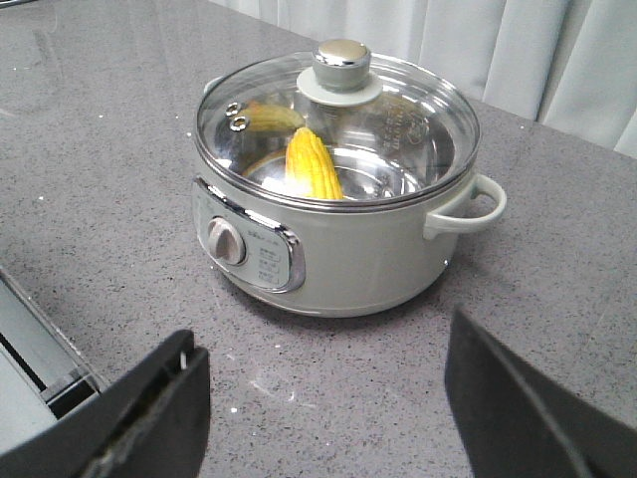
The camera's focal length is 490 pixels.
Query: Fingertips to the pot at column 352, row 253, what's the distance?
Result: About 24.1 cm.
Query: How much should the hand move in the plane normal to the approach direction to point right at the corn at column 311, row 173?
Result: Shift 0.9 cm to the left and 3.8 cm down.
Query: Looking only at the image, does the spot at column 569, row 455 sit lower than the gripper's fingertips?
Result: Yes.
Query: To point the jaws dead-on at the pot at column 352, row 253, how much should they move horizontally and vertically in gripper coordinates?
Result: The in-plane displacement from the gripper axis to the pot at column 352, row 253 amounts to 2.3 cm to the right and 7.2 cm down.
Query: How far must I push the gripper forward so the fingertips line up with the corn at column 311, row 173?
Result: The corn at column 311, row 173 is 33.0 cm ahead.
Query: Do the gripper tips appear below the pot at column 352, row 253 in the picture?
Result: Yes.
